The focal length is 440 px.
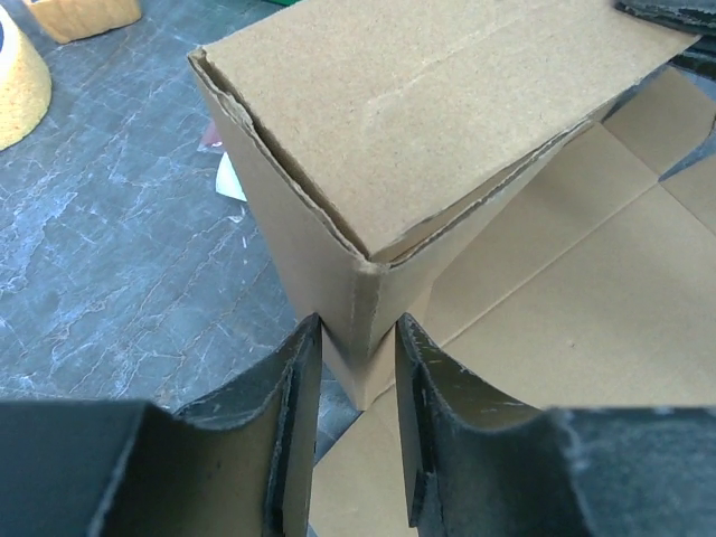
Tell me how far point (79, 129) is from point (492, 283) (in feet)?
0.956

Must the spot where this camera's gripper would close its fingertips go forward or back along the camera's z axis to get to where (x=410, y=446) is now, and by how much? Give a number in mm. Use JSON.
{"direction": "back", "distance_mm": 41}

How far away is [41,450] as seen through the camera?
0.032 meters

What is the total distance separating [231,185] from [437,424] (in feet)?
0.781

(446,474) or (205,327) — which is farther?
(205,327)

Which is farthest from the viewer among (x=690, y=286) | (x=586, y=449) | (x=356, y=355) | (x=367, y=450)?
(x=690, y=286)

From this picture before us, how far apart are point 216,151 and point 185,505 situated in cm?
28.0

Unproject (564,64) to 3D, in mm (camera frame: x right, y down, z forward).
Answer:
(46, -47, 100)

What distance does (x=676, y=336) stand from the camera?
0.260 metres

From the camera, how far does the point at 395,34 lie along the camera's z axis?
0.106m

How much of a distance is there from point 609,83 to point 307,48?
0.231ft

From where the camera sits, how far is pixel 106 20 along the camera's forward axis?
316 millimetres

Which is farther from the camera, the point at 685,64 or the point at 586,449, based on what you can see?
the point at 685,64

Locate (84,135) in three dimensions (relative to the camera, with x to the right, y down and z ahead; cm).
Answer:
(-18.9, -9.0, 29.2)

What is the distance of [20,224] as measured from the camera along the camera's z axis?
267 millimetres

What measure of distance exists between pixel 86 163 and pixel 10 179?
0.046 metres

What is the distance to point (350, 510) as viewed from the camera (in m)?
0.219

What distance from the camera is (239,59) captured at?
0.338 feet

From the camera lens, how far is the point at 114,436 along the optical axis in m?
0.032

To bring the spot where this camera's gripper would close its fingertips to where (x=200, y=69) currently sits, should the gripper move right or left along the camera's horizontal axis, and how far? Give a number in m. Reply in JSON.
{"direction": "left", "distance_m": 0.037}

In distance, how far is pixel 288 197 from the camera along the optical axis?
105mm

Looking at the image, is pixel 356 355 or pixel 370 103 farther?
pixel 356 355

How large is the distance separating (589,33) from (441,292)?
17.5 centimetres

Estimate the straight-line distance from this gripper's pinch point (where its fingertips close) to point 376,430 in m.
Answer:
0.107

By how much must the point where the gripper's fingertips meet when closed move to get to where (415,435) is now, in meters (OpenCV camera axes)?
(0.014, 0.017, -0.052)

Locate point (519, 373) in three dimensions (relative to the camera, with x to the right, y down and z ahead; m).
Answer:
(0.088, 0.059, 0.248)

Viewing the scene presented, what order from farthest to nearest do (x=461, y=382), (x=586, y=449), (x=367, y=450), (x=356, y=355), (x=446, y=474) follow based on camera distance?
(x=367, y=450)
(x=356, y=355)
(x=461, y=382)
(x=446, y=474)
(x=586, y=449)
